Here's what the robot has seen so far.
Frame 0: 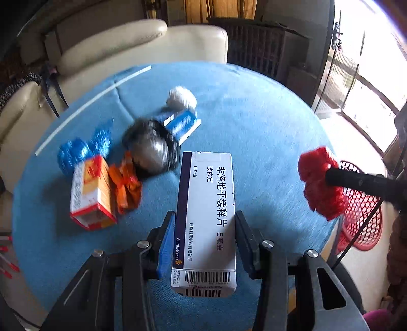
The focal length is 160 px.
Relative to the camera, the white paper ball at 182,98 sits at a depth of 10.4 inches.
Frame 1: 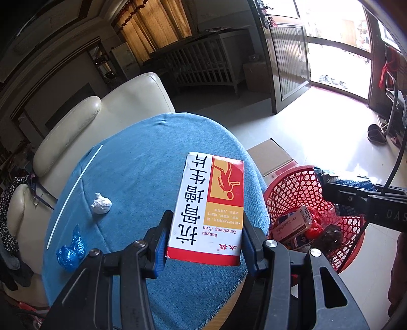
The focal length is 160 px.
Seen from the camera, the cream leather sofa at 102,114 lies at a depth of 24.8 inches.
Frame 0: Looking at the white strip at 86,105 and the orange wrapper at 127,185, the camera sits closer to the orange wrapper.
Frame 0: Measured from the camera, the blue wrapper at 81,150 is 7.0 inches away.
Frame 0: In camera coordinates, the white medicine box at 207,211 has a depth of 4.5 inches.
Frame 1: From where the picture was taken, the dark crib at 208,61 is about 60.5 inches away.
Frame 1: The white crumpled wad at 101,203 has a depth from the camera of 12.4 inches.
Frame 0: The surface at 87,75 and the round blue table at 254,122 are 27.7 inches apart.
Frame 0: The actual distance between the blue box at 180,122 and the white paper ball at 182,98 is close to 2.4 inches.
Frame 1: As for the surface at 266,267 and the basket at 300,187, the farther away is the basket at 300,187.
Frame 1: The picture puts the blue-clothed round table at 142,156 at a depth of 17.0 inches.
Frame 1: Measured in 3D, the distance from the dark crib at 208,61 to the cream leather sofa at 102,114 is 59.9 inches.
